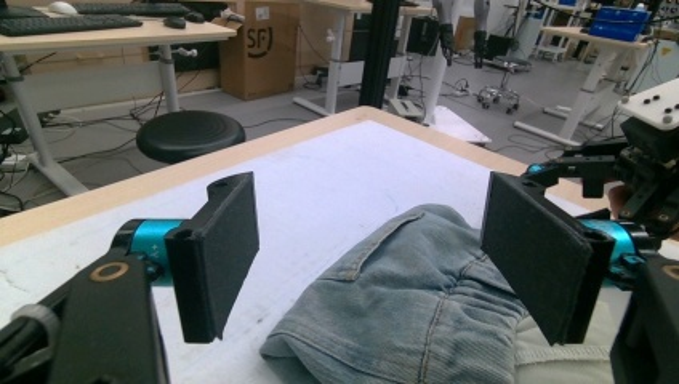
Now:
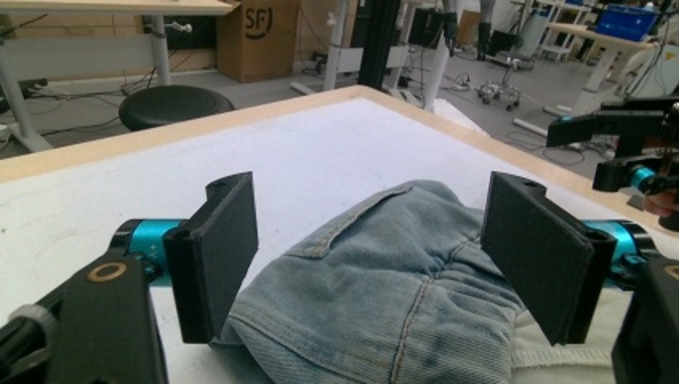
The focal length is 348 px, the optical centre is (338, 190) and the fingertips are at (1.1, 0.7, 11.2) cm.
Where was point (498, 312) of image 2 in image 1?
[503, 321]
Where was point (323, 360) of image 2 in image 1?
[363, 365]
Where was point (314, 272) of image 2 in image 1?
[348, 293]
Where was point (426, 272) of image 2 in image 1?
[442, 289]
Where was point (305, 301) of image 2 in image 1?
[342, 318]
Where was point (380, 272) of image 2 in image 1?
[404, 291]
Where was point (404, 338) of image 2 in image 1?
[428, 345]
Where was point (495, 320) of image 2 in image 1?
[500, 328]
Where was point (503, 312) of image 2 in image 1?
[506, 321]
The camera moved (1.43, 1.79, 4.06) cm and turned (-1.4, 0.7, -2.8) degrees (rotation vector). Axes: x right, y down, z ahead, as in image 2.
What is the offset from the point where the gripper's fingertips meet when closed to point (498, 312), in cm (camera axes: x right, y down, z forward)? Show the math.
Match in image 1: (503, 321)
Lens distortion: small
With the camera's turn undone = (503, 321) rotated by (1.4, -0.7, 2.8) degrees = (490, 318)
Parallax in x = 490 - 498 = -8 px, too small to triangulate
Estimated depth ≈ 15.8 cm
Right of the camera = (x - centre x) * depth / focal length = (498 - 338) * 15.8 / 348 = 7.3 cm
Down from the camera = (y - centre y) * depth / focal length = (312 - 190) * 15.8 / 348 = 5.5 cm
From the fingertips = (right, down, depth) - fingertips = (7.3, 5.5, 15.8) - (1.1, 0.7, 11.2) = (6.2, 4.8, 4.6) cm
Between the fingers? no
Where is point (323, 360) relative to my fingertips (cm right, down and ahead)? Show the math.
Match in image 1: (363, 365)
Lens distortion: small
With the camera's turn undone = (363, 365) rotated by (1.4, -0.7, 2.8) degrees = (350, 355)
Parallax in x = 350 - 323 = 27 px
Pixels from centre = 350 - 338 = 12 px
Depth = (focal length * move right - pixels from centre * move ahead) / parallax = (348 * 1.43 - 12 * 4.06) / 27 = (497.64 - 48.72) / 27 = 448.92 / 27 = 16.6 cm
Right of the camera = (x - centre x) * depth / focal length = (323 - 338) * 16.6 / 348 = -0.7 cm
Down from the camera = (y - centre y) * depth / focal length = (360 - 190) * 16.6 / 348 = 8.1 cm
From the fingertips = (right, down, depth) - fingertips = (-0.7, 8.1, 16.6) - (1.1, 0.7, 11.2) = (-1.8, 7.4, 5.4) cm
Between the fingers? no
